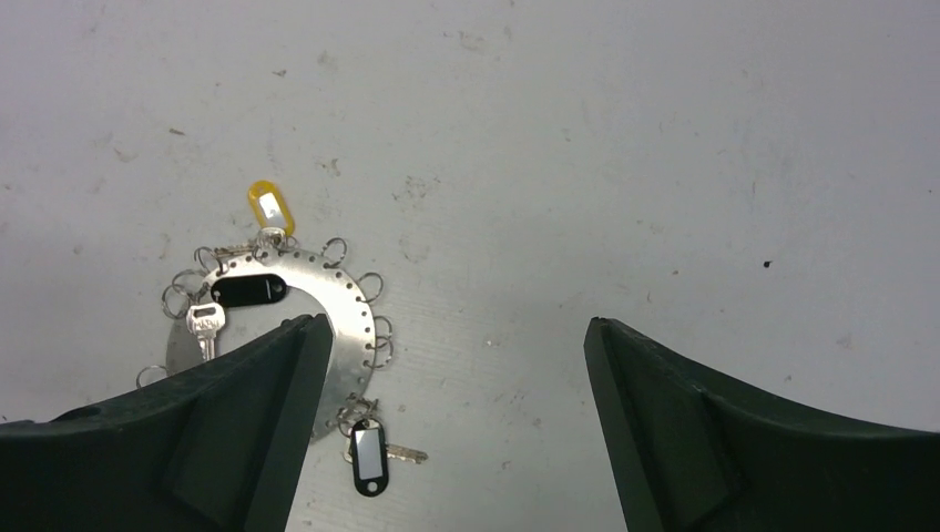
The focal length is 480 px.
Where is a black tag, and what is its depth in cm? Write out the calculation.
Pixel: (249, 290)
Endpoints: (211, 294), (288, 287)
Apparent span = √((288 − 211)² + (294 − 287)²) = 77 px
Real span ≈ 5.2 cm
Depth = focal length × real span ÷ apparent span = 480 × 5.2 ÷ 77 = 32.4 cm
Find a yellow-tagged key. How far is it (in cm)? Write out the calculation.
Pixel: (265, 198)
Endpoints: (257, 181), (280, 227)
Apparent span = √((280 − 257)² + (227 − 181)²) = 51 px
Real span ≈ 4.0 cm
Depth = focal length × real span ÷ apparent span = 480 × 4.0 ÷ 51 = 37.6 cm
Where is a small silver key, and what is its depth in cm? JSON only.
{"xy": [204, 315], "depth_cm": 33.1}
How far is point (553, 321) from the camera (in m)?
0.342
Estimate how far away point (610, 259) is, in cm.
35.7
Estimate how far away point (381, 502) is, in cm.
30.5
